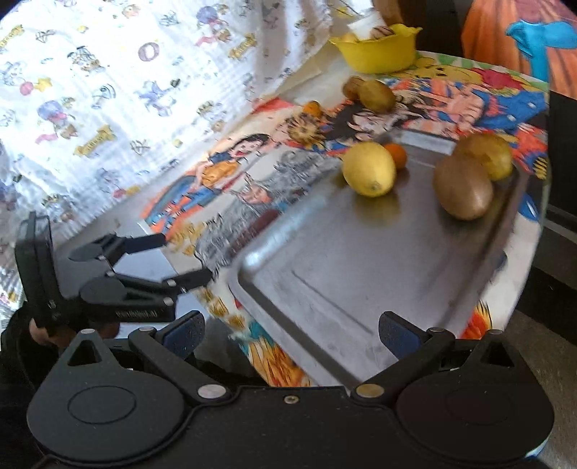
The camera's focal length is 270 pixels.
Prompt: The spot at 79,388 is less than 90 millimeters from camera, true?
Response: yes

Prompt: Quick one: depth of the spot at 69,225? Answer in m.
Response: 0.344 meters from the camera.

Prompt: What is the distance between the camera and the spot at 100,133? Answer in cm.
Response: Around 31.4 centimeters.

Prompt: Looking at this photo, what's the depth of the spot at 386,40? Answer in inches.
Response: Close to 15.5 inches.

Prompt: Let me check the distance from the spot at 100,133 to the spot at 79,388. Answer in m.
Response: 0.424 meters or so.

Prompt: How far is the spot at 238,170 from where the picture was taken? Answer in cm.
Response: It's about 42.0 centimeters away.

